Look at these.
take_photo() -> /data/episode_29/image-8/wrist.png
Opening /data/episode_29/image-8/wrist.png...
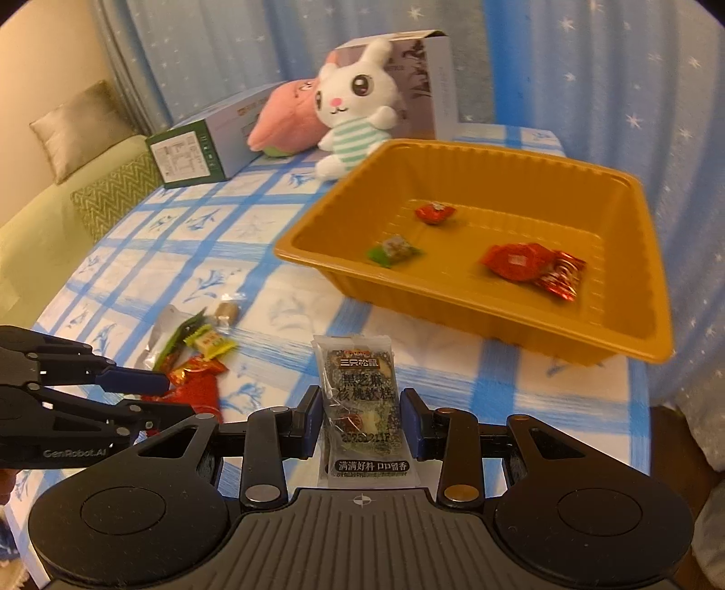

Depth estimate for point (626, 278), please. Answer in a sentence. The image puts point (626, 278) at a depth of 19.7 cm.
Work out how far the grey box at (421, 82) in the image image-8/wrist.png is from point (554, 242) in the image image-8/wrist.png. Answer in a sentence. A straight line from the grey box at (421, 82) in the image image-8/wrist.png to point (554, 242) in the image image-8/wrist.png would be 27.6 cm long.
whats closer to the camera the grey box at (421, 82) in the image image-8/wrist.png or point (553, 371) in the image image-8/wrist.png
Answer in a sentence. Out of the grey box at (421, 82) in the image image-8/wrist.png and point (553, 371) in the image image-8/wrist.png, closest to the camera is point (553, 371) in the image image-8/wrist.png.
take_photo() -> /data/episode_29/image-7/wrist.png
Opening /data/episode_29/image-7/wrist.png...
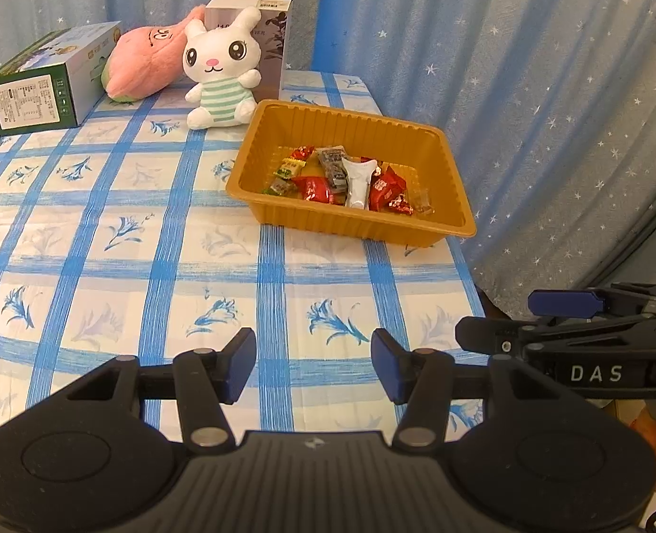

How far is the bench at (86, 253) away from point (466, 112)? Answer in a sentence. The real-world distance between the bench at (86, 253) and point (466, 112) is approximately 78.5 cm.
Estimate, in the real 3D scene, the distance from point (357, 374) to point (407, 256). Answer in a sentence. A straight line from point (357, 374) to point (407, 256) would be 16.6 cm long.
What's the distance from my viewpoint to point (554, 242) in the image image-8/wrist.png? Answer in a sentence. In camera coordinates, point (554, 242) in the image image-8/wrist.png has a depth of 28.4 cm.
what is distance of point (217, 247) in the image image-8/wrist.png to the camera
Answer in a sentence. Point (217, 247) in the image image-8/wrist.png is at a depth of 39.5 cm.
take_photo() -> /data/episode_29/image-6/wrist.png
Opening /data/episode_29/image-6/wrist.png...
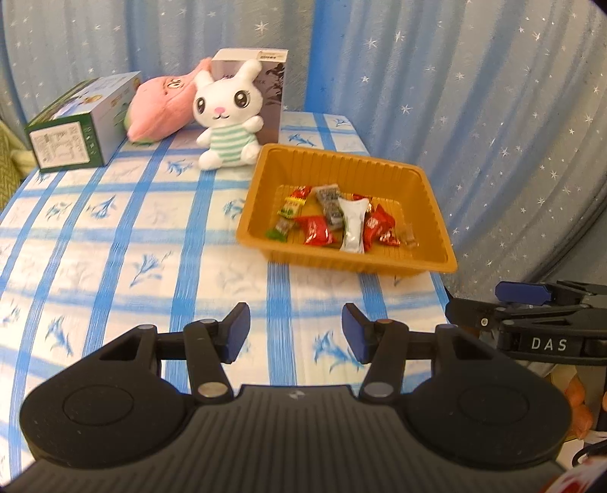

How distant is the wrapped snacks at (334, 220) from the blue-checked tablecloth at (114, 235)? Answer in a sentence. The segment joining the blue-checked tablecloth at (114, 235) and the wrapped snacks at (334, 220) has a length of 33.6 cm.
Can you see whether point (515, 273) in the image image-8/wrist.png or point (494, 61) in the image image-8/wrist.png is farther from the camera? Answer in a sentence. Out of point (515, 273) in the image image-8/wrist.png and point (494, 61) in the image image-8/wrist.png, the one further from the camera is point (494, 61) in the image image-8/wrist.png.
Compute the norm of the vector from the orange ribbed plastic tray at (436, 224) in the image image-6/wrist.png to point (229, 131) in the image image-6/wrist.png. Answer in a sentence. The orange ribbed plastic tray at (436, 224) in the image image-6/wrist.png and point (229, 131) in the image image-6/wrist.png sit about 35.9 cm from each other.
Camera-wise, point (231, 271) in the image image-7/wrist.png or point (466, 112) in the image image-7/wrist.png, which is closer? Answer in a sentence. Of point (231, 271) in the image image-7/wrist.png and point (466, 112) in the image image-7/wrist.png, nearest the camera position is point (231, 271) in the image image-7/wrist.png.
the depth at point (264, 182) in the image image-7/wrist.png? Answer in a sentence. Point (264, 182) in the image image-7/wrist.png lies at roughly 44.8 cm from the camera.
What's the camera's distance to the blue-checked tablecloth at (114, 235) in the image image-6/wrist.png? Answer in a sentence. The blue-checked tablecloth at (114, 235) in the image image-6/wrist.png sits 37.1 cm from the camera.
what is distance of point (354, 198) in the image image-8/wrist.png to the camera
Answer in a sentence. The camera sees point (354, 198) in the image image-8/wrist.png at a depth of 30.2 cm.
